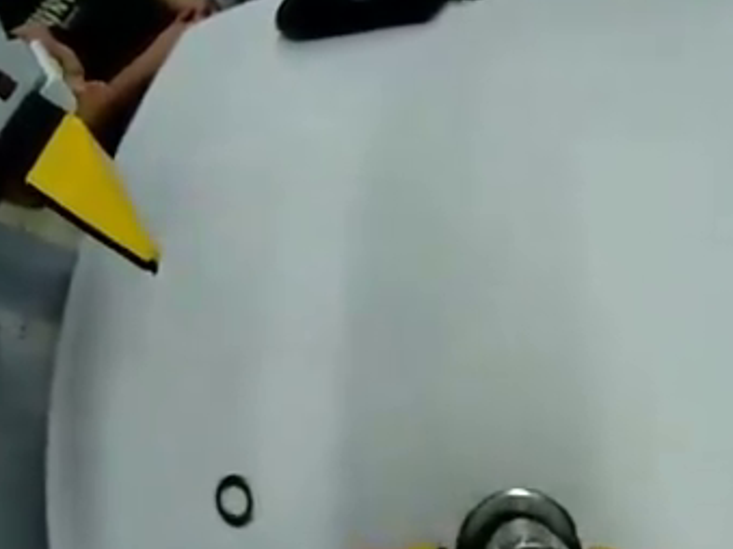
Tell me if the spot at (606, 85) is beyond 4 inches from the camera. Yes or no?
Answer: yes
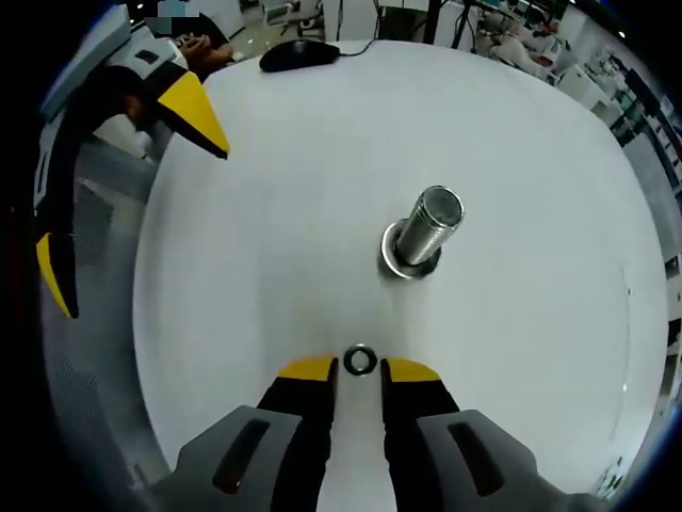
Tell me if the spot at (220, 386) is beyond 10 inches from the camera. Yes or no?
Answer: no
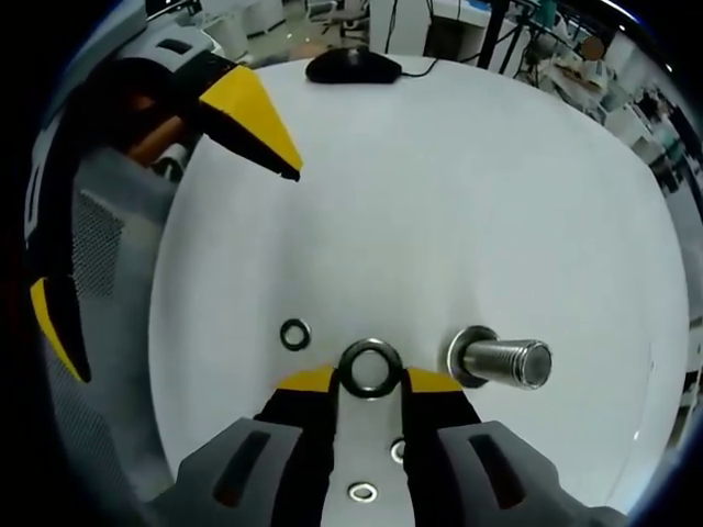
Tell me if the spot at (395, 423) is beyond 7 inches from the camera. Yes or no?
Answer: no
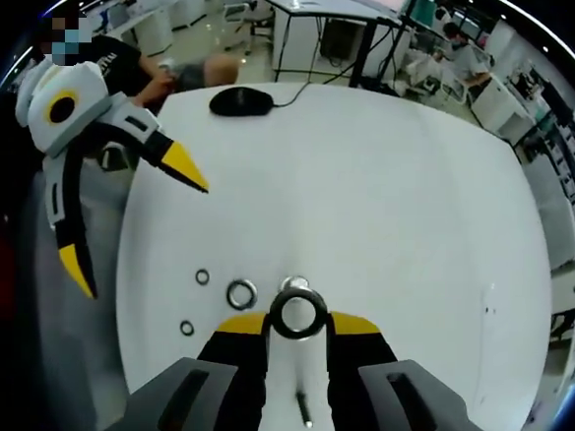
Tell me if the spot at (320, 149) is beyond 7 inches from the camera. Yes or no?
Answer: yes
